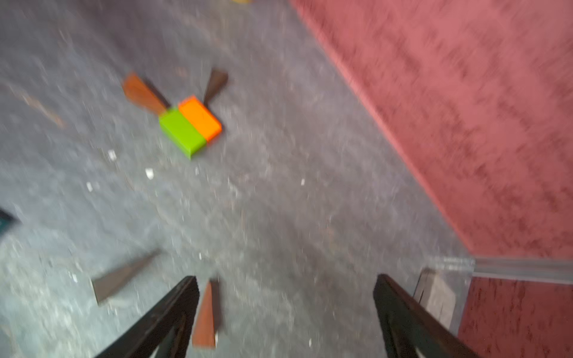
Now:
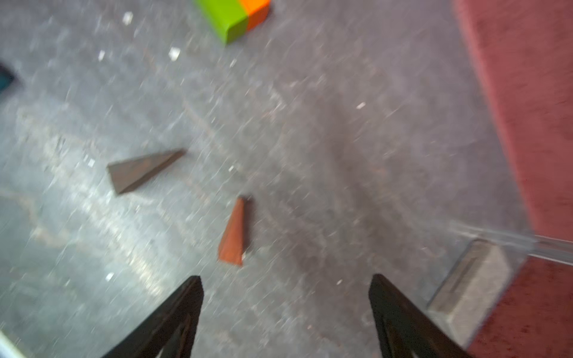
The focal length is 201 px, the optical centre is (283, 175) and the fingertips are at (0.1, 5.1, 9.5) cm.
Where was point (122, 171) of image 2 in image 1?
[104, 280]
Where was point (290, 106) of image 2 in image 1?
[246, 194]
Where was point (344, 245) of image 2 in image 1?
[309, 304]
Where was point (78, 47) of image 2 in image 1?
[69, 184]
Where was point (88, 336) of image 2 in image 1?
out of view
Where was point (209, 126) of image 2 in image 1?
[179, 224]
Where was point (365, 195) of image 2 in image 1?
[319, 254]
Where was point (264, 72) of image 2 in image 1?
[223, 172]
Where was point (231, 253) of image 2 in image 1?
[204, 336]
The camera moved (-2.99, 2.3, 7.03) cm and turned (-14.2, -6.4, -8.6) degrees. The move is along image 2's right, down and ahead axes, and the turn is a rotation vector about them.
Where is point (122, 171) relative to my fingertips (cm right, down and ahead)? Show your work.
In image 1: (104, 280)
Lens distortion: small, but non-square pixels can throw off triangulation
Depth by eye ~ 17.0 cm
Right of the camera = (x - centre x) * depth / focal length = (122 - 283) * 17.0 / 201 = -13.6 cm
Down from the camera = (y - centre y) * depth / focal length = (171 - 175) * 17.0 / 201 = -0.3 cm
Offset = (right, down, depth) - fingertips = (-13.6, -0.3, 17.0) - (0.1, 5.1, 9.5) = (-13.7, -5.4, 7.5) cm
Between the fingers? no
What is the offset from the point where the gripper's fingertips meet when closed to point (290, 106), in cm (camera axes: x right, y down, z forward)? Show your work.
In image 1: (246, 194)
Lens distortion: small, but non-square pixels can throw off triangulation
Depth by eye ~ 25.4 cm
Right of the camera ~ 0.9 cm
Down from the camera ~ -8.1 cm
Offset = (right, down, depth) - fingertips = (0.9, -8.1, 25.4) - (0.1, 5.1, 9.5) = (0.8, -13.2, 15.9) cm
Between the fingers? no
